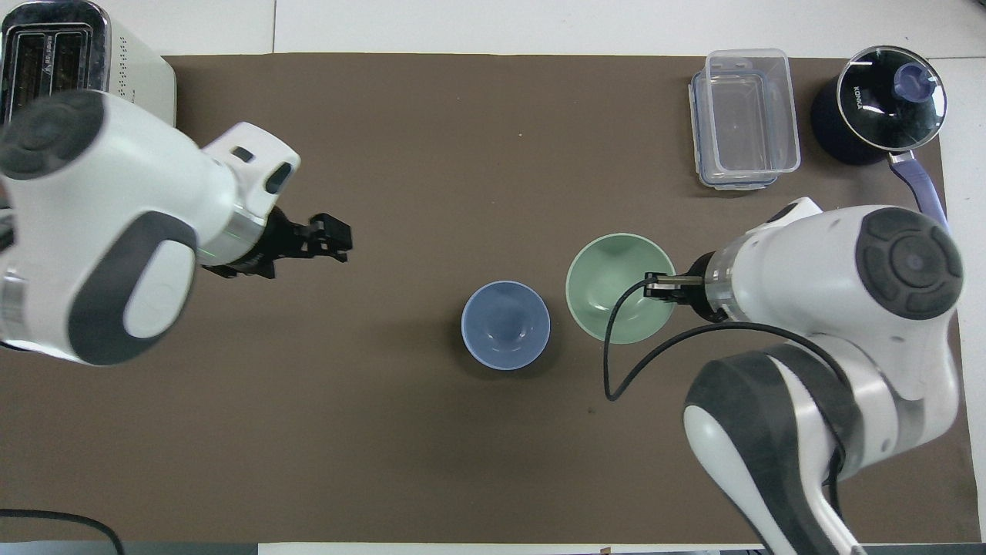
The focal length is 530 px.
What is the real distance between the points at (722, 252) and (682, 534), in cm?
55.0
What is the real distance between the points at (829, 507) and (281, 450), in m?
0.744
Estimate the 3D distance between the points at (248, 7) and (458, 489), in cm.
88.4
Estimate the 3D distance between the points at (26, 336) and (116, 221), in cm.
9.1
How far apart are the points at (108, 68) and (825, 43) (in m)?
1.122
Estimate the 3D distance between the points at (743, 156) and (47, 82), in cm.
104.1
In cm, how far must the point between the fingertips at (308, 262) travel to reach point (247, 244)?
18.1
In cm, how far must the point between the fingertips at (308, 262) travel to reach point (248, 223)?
19.3
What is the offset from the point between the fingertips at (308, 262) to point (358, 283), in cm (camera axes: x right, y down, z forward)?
0.6, 2.8, 21.6
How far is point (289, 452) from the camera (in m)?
0.823
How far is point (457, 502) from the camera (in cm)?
81.6
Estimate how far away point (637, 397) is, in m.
0.840
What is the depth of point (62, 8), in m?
0.908
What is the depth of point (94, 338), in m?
0.332
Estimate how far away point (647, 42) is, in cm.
90.2
